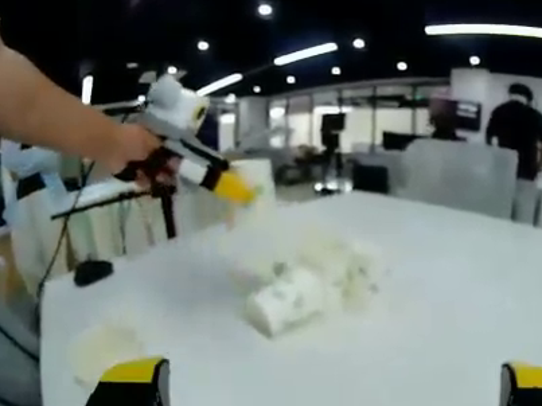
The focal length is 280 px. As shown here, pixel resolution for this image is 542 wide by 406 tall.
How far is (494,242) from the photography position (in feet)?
1.80

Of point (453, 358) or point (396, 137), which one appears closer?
point (453, 358)

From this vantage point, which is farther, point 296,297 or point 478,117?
point 478,117

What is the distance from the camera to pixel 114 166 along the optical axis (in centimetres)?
35.1

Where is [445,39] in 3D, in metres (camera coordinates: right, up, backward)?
(2.508, 2.708, -3.316)

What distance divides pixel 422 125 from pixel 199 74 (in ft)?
15.53

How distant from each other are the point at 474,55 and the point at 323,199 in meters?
4.52

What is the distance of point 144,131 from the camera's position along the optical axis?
332 millimetres

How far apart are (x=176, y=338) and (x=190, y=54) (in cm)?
521.6

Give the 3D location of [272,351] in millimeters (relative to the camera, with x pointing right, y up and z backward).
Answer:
(-4, -169, -297)

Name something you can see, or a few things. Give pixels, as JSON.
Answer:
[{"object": "lone cup", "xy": [102, 346]}]

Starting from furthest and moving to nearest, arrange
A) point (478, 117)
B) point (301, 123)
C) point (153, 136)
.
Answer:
point (301, 123) → point (478, 117) → point (153, 136)

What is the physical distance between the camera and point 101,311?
393mm

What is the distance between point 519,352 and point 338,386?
0.759ft

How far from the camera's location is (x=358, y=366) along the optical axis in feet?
0.84

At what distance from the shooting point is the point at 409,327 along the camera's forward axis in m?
0.31

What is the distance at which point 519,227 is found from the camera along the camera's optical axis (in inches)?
25.19

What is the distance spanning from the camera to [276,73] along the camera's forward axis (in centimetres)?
571.1
